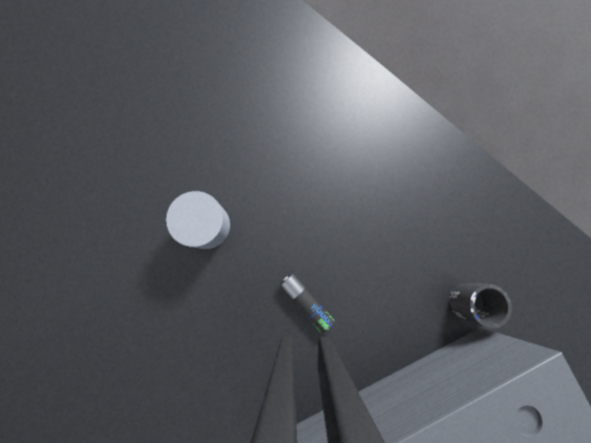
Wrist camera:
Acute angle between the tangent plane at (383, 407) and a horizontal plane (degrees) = 90°
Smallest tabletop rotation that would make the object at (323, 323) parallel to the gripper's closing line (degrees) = 48°
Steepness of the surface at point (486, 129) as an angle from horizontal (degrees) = 90°
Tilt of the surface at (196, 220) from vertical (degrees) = 90°
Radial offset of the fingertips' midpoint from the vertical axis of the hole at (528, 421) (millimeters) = 149 mm
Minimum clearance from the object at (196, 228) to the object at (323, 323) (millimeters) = 59 mm
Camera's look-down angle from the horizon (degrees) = 81°
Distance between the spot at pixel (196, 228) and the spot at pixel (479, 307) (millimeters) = 240 mm
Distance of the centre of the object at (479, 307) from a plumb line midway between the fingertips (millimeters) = 154 mm
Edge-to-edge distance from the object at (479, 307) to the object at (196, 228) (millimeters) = 194 mm
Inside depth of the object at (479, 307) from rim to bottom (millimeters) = 28 mm
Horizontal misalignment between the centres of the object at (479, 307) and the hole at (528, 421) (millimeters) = 61 mm
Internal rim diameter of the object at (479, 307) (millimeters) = 27 mm
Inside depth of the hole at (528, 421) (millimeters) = 3 mm
